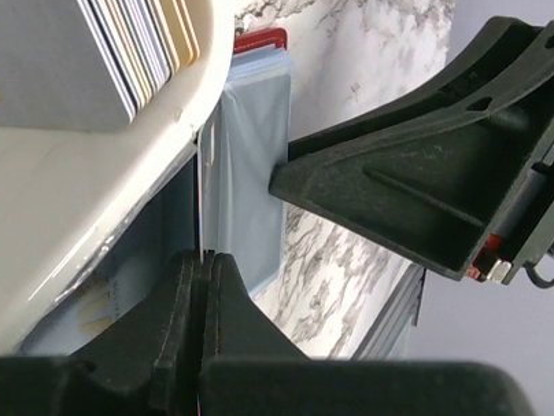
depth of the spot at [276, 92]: 7.7 inches
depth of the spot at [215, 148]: 6.9 inches
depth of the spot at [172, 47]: 3.1 inches
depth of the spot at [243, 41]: 7.6 inches
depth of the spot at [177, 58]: 3.2 inches
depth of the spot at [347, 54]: 11.8 inches
